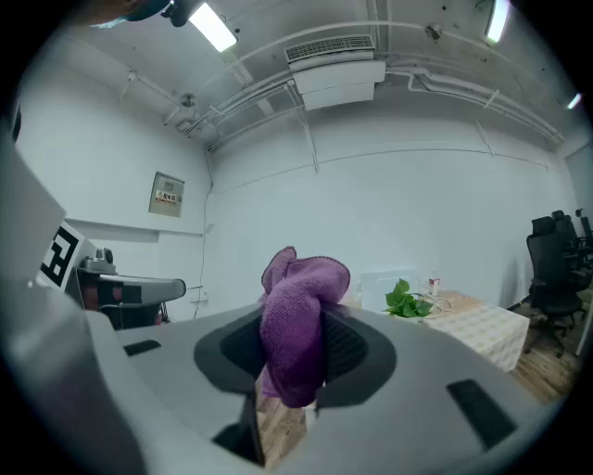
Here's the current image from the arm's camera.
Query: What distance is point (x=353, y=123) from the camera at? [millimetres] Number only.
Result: 1408
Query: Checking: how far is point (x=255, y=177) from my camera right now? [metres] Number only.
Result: 1.803
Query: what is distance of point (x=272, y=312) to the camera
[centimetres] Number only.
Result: 7.5
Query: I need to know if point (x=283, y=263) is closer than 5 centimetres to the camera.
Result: no
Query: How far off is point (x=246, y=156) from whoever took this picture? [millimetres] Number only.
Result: 1885
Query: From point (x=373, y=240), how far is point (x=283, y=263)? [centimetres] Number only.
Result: 138.1
